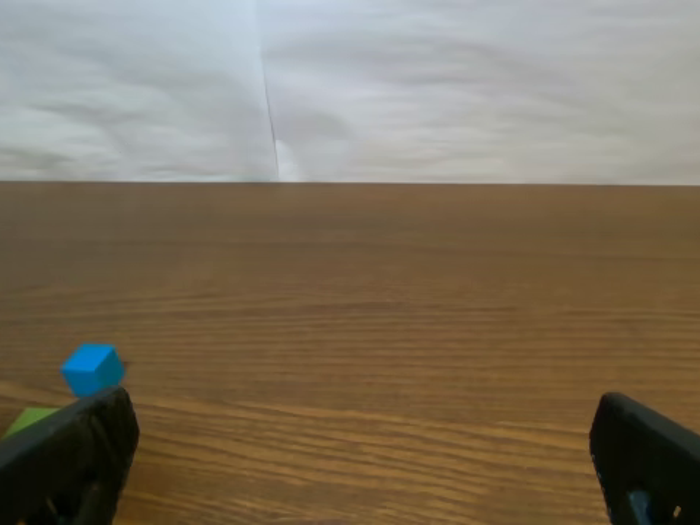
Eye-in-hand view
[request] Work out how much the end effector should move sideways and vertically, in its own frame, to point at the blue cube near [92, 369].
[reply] 19.0 cm left, 14.5 cm down
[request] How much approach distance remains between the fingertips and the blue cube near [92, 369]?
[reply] 18.0 cm
